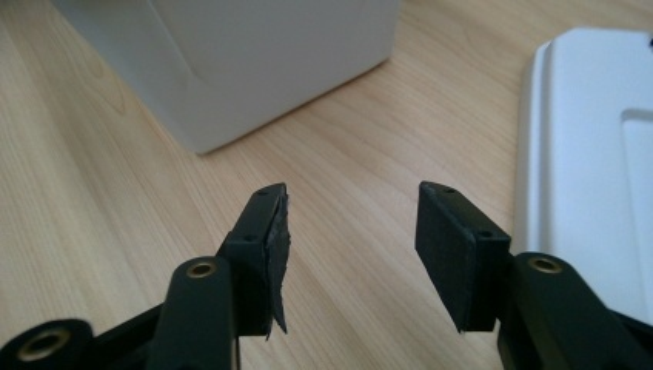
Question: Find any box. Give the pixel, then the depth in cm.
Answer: <245, 62>, 17 cm

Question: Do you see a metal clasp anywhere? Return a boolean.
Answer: false

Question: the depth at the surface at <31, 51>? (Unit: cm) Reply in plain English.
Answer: Around 28 cm.

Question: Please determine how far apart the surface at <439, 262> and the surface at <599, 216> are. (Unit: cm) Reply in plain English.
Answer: Just about 11 cm.

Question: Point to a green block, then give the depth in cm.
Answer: This photo doesn't show any green block.

